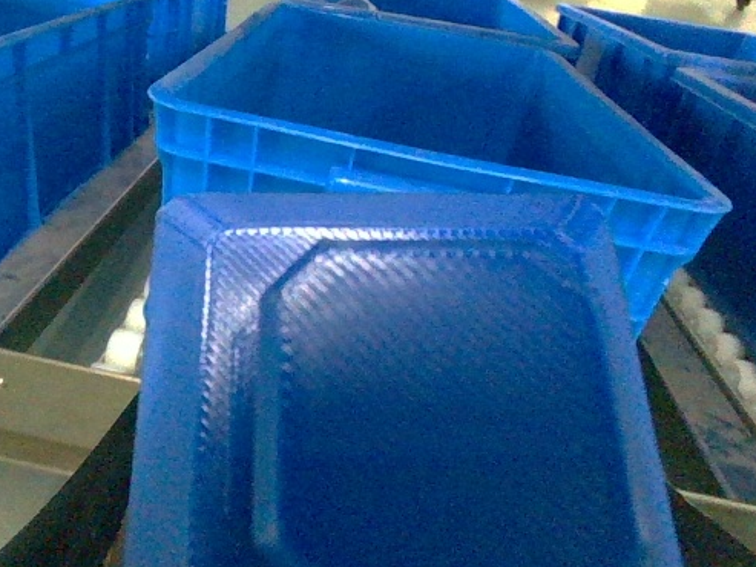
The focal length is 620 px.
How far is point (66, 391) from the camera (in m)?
0.35
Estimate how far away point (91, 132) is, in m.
0.58
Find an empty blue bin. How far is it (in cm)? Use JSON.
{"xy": [256, 157], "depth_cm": 34.9}
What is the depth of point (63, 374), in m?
0.34
